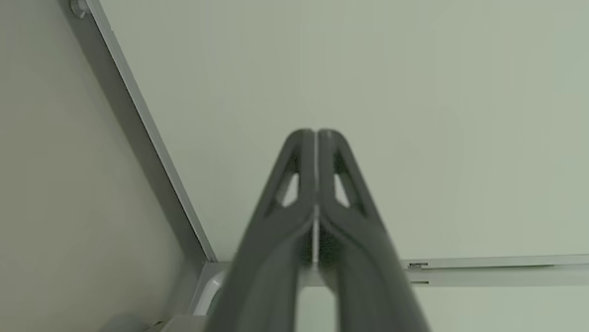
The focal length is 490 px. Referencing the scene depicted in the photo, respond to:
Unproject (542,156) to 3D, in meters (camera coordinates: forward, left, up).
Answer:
(0.704, -0.368, 0.015)

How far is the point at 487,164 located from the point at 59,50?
66.6cm

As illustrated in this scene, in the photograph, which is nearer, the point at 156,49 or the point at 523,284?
the point at 156,49

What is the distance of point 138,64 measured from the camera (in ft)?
2.369

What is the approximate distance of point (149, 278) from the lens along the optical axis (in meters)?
0.897

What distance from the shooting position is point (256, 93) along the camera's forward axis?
2.363ft

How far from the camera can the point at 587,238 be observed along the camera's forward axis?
79.0 centimetres

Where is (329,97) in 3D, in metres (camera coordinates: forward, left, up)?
(0.705, -0.052, 0.102)

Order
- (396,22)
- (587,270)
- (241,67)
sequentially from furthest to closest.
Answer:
(587,270) > (241,67) > (396,22)

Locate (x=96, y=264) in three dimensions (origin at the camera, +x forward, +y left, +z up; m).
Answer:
(0.763, 0.306, -0.151)

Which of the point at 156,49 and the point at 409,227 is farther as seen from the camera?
the point at 409,227

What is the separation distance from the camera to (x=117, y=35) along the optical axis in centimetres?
69.5

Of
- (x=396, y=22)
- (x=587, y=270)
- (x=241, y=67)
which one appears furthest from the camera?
(x=587, y=270)

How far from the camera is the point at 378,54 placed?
649mm

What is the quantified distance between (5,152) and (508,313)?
0.894 m

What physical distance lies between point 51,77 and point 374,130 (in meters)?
0.480

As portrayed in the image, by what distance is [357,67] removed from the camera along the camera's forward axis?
0.668 m

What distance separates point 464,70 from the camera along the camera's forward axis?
0.641 meters

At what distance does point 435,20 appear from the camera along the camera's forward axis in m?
0.604

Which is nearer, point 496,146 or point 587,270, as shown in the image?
point 496,146

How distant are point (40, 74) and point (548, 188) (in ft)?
2.528

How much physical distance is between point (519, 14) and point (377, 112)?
9.10 inches

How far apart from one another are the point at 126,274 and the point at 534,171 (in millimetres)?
677
